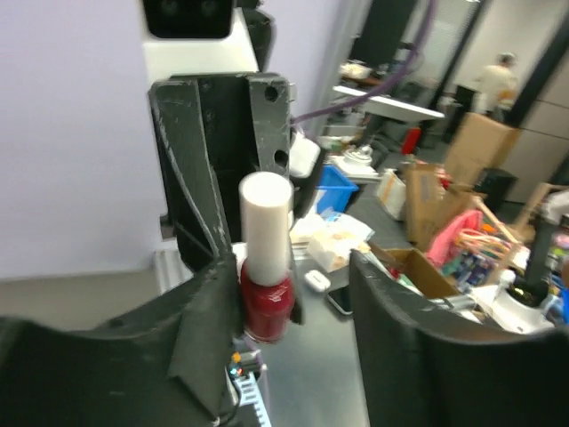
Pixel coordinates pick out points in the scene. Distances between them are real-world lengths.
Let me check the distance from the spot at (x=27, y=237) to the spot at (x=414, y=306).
0.74 m
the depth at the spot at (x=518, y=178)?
3.93 m
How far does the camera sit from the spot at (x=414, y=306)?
0.09 m
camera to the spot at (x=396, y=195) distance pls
3.05 m
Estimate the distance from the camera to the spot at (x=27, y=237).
0.63 m
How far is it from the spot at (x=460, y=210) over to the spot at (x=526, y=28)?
2.46 m
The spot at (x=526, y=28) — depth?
3.49 m
